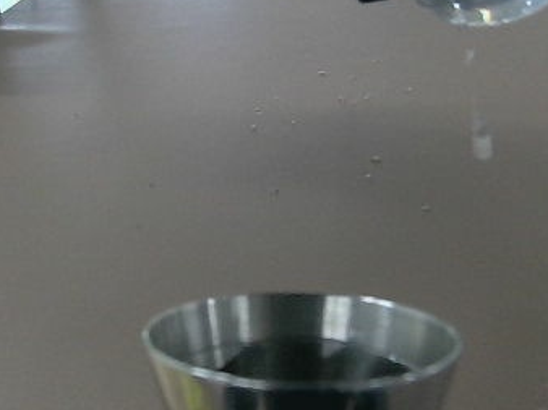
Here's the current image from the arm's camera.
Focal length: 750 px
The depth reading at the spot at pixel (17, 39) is 91.1 centimeters.
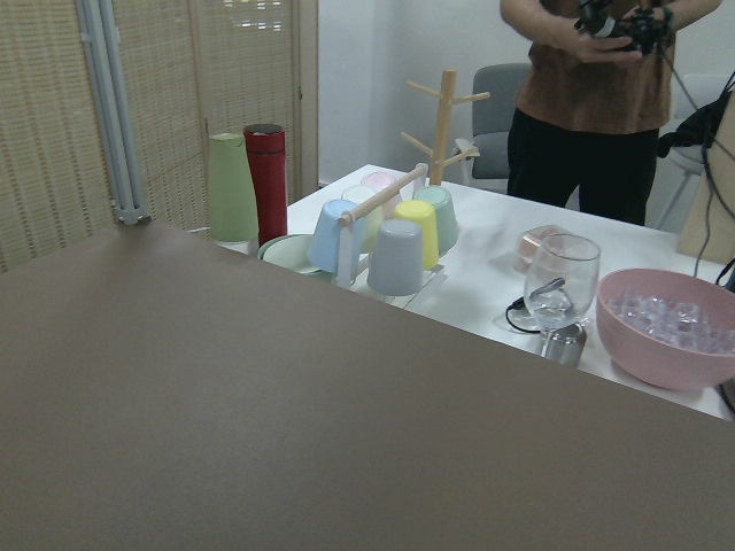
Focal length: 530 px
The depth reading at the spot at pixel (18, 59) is 100.5 centimeters.
